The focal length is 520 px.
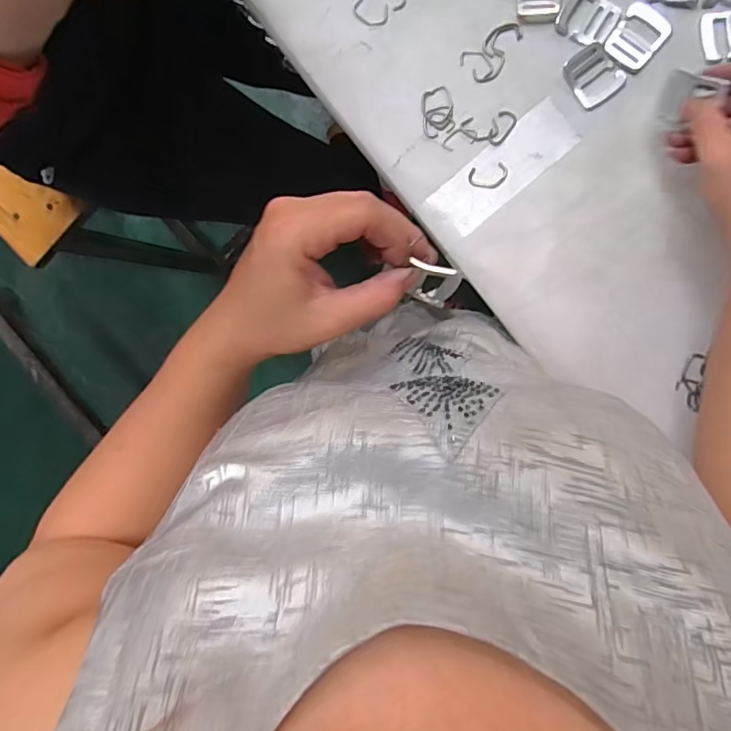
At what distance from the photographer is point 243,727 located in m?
0.16

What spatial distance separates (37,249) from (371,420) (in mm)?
663

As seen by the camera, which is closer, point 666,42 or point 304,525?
point 304,525

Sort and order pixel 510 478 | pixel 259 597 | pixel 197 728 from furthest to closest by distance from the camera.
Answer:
pixel 510 478 > pixel 259 597 > pixel 197 728

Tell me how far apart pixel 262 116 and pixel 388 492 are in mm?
620

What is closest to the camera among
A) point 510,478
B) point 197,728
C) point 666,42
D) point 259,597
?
point 197,728

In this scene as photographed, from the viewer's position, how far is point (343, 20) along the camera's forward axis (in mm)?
417

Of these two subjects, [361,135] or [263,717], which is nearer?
[263,717]

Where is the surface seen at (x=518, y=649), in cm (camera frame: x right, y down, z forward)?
(5.0, 9.0, 17.3)

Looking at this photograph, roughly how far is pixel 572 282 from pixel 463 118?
164 millimetres

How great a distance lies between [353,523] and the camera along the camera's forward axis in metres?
0.21

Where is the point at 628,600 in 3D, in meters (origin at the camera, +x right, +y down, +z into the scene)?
(0.094, 0.082, 0.186)

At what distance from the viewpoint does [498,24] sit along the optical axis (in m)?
0.39

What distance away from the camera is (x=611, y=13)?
372 millimetres

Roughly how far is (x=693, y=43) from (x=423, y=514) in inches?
16.43

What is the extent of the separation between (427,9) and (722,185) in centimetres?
27.3

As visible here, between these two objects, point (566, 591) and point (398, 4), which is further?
point (398, 4)

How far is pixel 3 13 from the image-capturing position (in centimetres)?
32.8

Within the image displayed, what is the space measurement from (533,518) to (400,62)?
1.249 feet

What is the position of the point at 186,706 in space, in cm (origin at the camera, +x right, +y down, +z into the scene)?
(-5.1, 9.8, 16.6)

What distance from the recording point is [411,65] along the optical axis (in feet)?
1.35

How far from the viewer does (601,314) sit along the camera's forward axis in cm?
41.6

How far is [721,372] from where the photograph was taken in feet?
1.08
